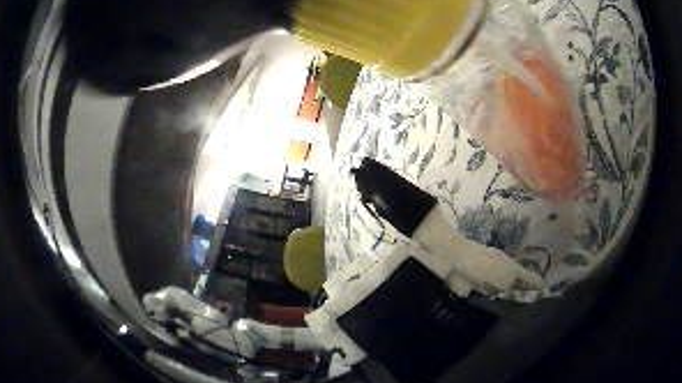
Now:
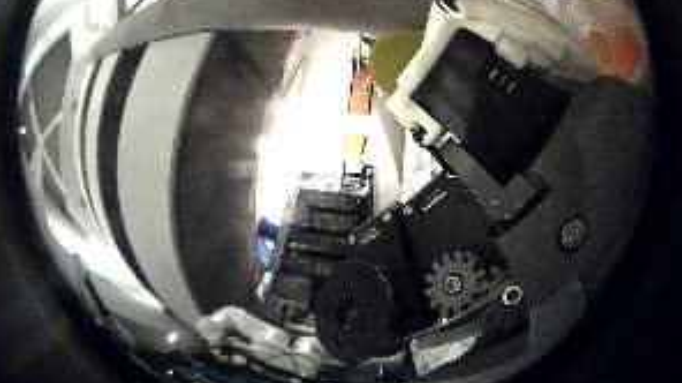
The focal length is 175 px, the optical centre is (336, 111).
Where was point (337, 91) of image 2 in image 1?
[289, 96]
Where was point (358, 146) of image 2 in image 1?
[302, 151]
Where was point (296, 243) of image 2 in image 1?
[231, 245]
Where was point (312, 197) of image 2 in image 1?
[251, 199]
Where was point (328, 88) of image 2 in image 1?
[280, 91]
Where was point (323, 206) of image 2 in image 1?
[262, 209]
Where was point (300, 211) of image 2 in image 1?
[238, 212]
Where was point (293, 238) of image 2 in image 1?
[229, 240]
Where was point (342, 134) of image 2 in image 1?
[287, 140]
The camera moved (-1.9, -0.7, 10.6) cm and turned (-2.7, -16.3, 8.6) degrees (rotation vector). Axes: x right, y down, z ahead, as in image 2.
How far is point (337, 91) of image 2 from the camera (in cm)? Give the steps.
Match in image 1: (289, 96)
Lens distortion: small
Corrected for the turn = (289, 96) rotated by (2.7, 16.3, -8.6) degrees = (337, 92)
Shift in y = 92 - 91 = 1 px, too small to triangulate
Depth ≈ 503.5 cm
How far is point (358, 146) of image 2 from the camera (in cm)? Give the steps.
Match in image 1: (302, 151)
Lens distortion: small
Corrected for the turn = (302, 151) rotated by (2.7, 16.3, -8.6) degrees = (358, 143)
Shift in y = 143 - 146 = -3 px, too small to triangulate
Depth ≈ 475.2 cm
